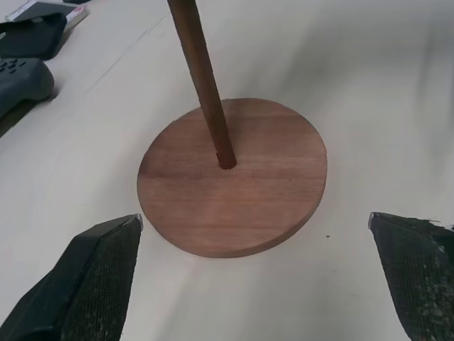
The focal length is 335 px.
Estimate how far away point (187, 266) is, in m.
0.21
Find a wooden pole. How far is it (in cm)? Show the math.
Position in the image: (199, 67)
Edge pixels: (192, 81), (213, 74)
Apparent size = sqrt((213 - 192)^2 + (81 - 74)^2) = 22 px
Physical size: about 1.1 cm
Distance from the camera = focal length * physical size / apparent size = 335 * 1.1 / 22 = 16.8 cm
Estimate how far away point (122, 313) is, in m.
0.08
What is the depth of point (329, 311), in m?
0.18
